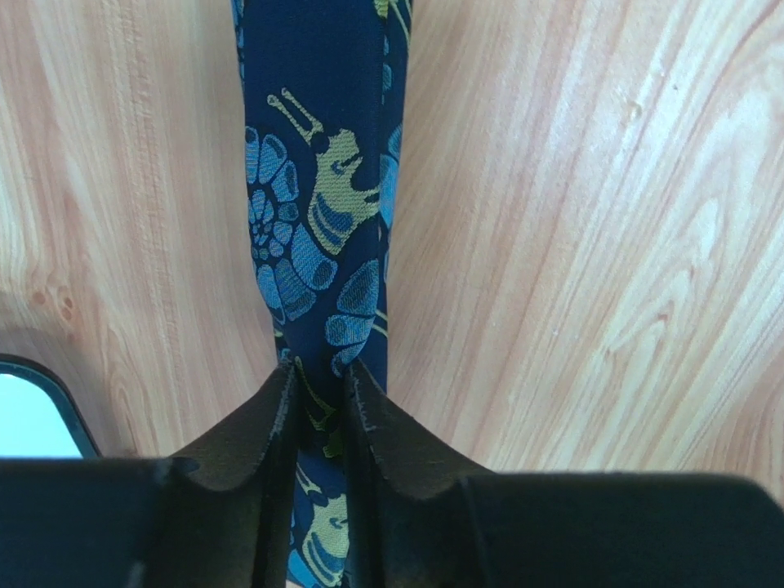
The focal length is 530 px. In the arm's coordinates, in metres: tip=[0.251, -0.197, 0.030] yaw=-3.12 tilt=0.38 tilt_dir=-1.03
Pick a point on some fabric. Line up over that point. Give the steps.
Fabric: at (322, 50)
Going straight down, the gripper lands at: (322, 366)
Offset right in the picture ≈ -0.001 m
Offset up in the picture ≈ 0.081 m
Picture right, in the arm's axes = (cos(yaw), sin(yaw)) = (cos(-3.12), sin(-3.12)) = (-1.000, -0.022)
Picture up, in the arm's axes = (-sin(yaw), cos(yaw)) = (0.022, -1.000)
Move = offset right × picture right + offset up × picture up = -0.001 × (-1.000, -0.022) + 0.081 × (0.022, -1.000) = (0.003, -0.081) m
New position = tip + move = (0.251, -0.197) + (0.003, -0.081) = (0.254, -0.278) m
Distance to move = √(0.003² + (-0.081)²) = 0.081 m
Lined up to begin with (within 0.02 m)? 0.081 ≥ 0.02, so no
